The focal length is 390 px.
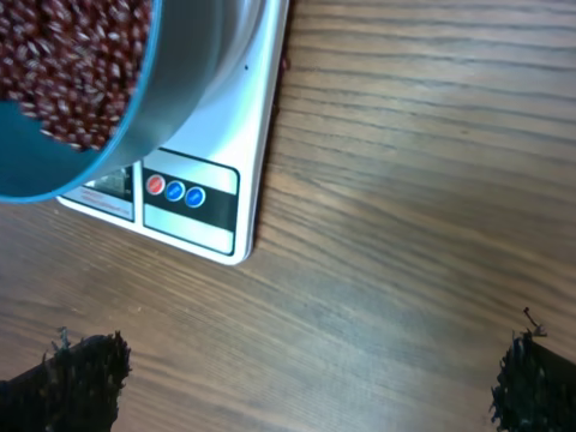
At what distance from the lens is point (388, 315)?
0.220 m

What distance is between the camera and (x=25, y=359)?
367 mm

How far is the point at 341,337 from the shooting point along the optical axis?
23.5 centimetres

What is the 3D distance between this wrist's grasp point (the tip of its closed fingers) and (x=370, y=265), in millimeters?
130

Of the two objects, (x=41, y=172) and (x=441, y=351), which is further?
(x=441, y=351)

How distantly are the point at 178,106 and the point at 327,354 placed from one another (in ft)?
0.555

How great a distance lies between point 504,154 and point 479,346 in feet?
0.339

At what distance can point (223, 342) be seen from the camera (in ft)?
0.893

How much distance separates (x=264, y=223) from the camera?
23.9 centimetres

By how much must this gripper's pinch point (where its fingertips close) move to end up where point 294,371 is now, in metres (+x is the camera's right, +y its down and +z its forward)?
(-0.002, 0.067, 0.159)

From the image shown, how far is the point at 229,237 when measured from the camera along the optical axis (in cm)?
23.1

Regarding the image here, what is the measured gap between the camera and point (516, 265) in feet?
0.614

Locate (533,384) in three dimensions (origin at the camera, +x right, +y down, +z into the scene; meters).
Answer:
(0.052, 0.036, 0.079)

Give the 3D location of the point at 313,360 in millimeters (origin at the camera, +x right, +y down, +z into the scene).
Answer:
(17, 92, 247)

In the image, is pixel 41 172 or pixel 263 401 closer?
pixel 41 172

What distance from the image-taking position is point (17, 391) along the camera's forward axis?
2.64 inches

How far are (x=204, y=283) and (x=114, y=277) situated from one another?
80mm

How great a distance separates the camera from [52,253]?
0.321 meters

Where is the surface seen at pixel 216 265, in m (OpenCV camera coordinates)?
(-0.046, 0.033, 0.260)

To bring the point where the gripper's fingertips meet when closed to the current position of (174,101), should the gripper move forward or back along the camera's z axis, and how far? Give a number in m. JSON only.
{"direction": "forward", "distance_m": 0.057}

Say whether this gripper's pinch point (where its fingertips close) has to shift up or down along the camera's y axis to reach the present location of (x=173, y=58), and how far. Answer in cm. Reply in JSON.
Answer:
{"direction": "up", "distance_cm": 8.8}

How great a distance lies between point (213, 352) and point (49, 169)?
158 millimetres

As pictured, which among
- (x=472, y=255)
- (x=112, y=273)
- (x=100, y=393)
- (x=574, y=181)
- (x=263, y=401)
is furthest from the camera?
(x=112, y=273)

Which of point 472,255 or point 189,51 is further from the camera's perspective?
point 472,255

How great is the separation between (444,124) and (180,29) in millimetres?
127

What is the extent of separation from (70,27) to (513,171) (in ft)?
0.736

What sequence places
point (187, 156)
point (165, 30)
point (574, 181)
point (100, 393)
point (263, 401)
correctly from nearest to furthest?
1. point (100, 393)
2. point (165, 30)
3. point (574, 181)
4. point (187, 156)
5. point (263, 401)
